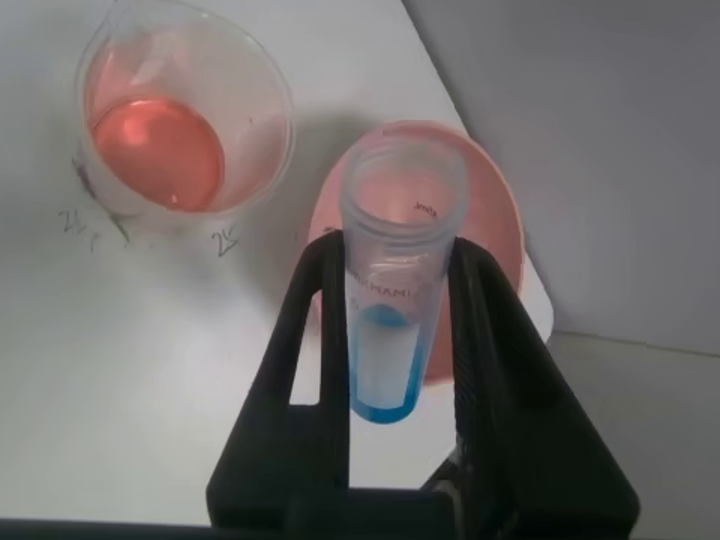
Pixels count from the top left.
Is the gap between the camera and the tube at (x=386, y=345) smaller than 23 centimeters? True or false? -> True
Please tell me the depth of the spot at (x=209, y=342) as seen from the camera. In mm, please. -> Approx. 286 millimeters
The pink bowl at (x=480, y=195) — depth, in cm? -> Approx. 31.5 centimeters
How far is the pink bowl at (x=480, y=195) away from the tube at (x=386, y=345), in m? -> Approx. 0.201 meters
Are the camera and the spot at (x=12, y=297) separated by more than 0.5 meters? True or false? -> False
